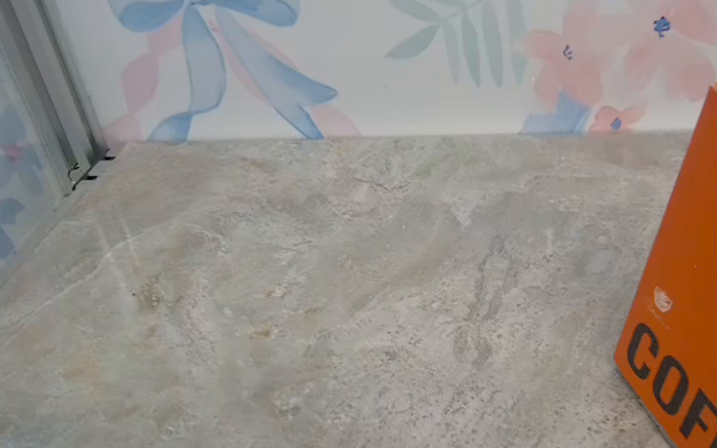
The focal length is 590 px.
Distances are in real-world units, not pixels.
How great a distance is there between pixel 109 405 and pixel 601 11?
1.296ft

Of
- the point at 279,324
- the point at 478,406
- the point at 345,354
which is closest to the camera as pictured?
the point at 478,406

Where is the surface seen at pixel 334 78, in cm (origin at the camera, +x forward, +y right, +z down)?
(48.1, -1.6, -10.2)

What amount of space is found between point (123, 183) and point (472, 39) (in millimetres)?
267

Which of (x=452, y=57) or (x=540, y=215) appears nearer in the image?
(x=540, y=215)

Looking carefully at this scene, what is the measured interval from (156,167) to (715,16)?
1.365 ft

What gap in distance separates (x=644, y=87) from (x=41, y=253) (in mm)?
430

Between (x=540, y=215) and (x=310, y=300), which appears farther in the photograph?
(x=540, y=215)

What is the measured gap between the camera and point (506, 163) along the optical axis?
406mm

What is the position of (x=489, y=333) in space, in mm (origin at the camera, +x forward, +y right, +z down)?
(276, 64, 50)

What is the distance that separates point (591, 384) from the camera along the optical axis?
0.24m

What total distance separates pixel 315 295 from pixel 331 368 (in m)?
0.05

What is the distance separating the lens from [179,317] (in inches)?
12.30

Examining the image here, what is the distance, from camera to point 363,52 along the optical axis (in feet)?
1.54

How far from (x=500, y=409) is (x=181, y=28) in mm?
370

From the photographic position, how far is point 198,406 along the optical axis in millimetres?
263

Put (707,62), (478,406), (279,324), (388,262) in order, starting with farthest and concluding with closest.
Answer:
(707,62) → (388,262) → (279,324) → (478,406)

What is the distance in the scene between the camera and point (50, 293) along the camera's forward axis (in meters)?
0.34

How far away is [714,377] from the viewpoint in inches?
7.18

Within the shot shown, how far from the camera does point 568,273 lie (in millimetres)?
306

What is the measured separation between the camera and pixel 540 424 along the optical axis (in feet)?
0.75

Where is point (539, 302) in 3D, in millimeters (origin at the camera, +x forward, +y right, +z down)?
(290, 92, 38)

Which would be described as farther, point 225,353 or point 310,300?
point 310,300
